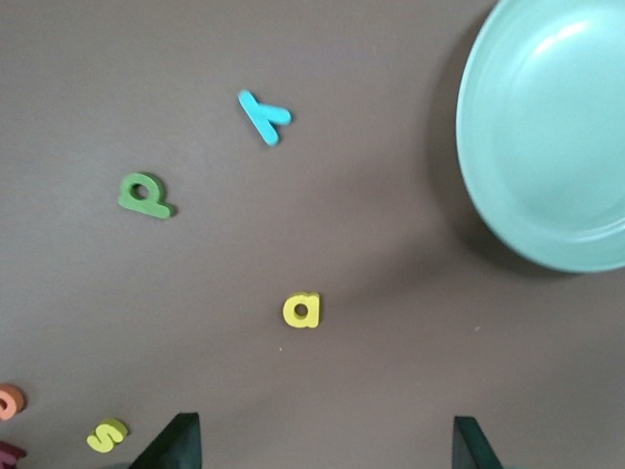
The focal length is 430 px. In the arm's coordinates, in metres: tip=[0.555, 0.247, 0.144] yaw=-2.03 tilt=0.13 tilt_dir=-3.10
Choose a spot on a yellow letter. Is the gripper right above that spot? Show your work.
Yellow letter: at (303, 310)
Spot straight below the gripper: (328, 304)
Offset right in the image ≈ -0.018 m
Offset up in the image ≈ -0.003 m
Image right, in the arm's axes = (cos(yaw), sin(yaw)) = (cos(-2.03), sin(-2.03)) = (-0.443, -0.896)
Image up, in the arm's axes = (-sin(yaw), cos(yaw)) = (0.896, -0.443)
Move = offset right * image right + offset up * image up = -0.018 * (-0.443, -0.896) + (-0.003) * (0.896, -0.443) = (0.005, 0.017) m
New position = tip + move = (0.555, 0.247) + (0.005, 0.017) = (0.560, 0.264) m
Length of the move = sqrt(0.005^2 + 0.017^2) = 0.018 m
Lined up (within 0.02 m)? 0.018 < 0.02, so yes
